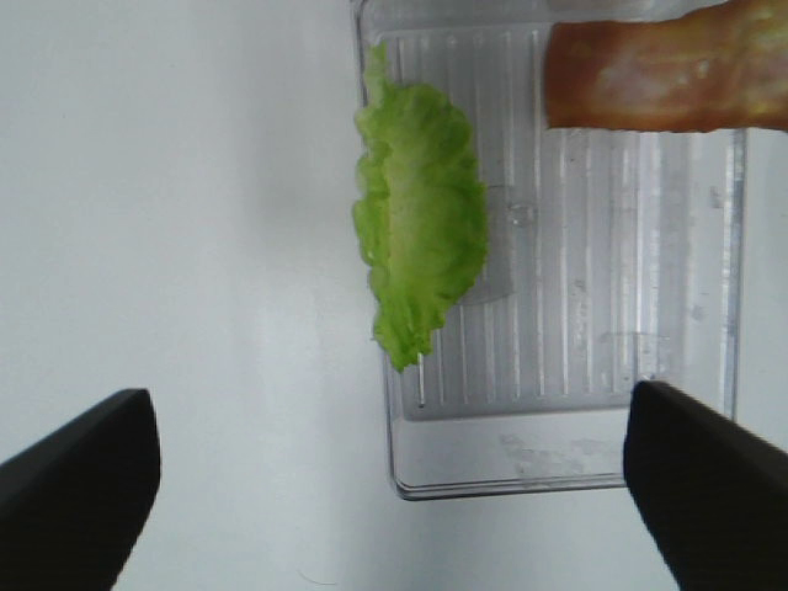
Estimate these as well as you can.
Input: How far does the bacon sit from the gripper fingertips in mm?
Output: 186mm
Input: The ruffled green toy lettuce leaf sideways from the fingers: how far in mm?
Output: 14mm to the right
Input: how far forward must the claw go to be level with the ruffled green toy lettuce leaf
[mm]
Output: 141mm
